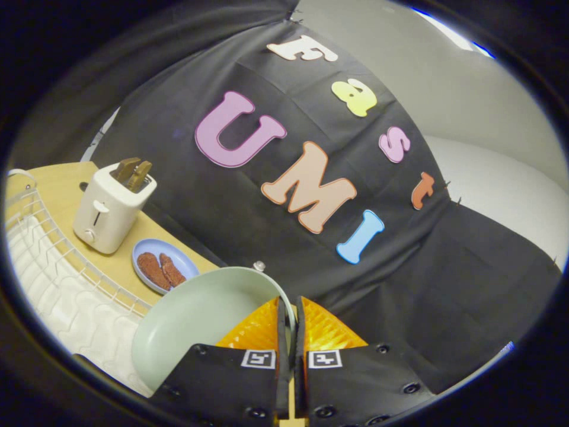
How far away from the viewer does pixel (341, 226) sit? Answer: 890 millimetres.
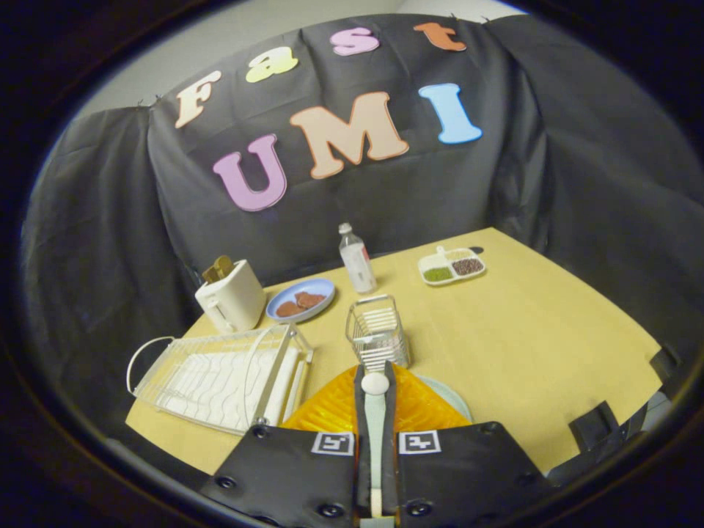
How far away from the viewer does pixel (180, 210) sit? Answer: 888 millimetres.
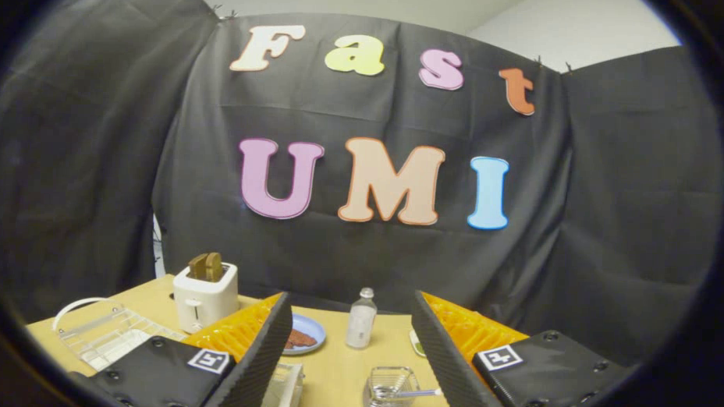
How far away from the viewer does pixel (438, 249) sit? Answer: 878 millimetres.
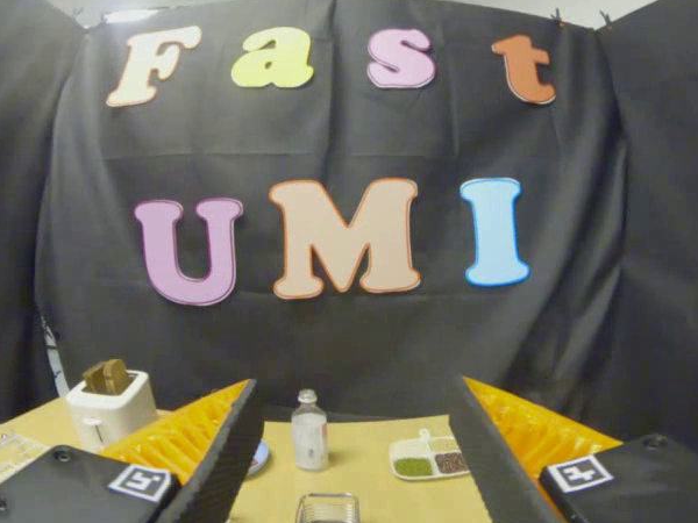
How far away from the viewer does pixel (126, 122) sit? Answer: 930 millimetres.
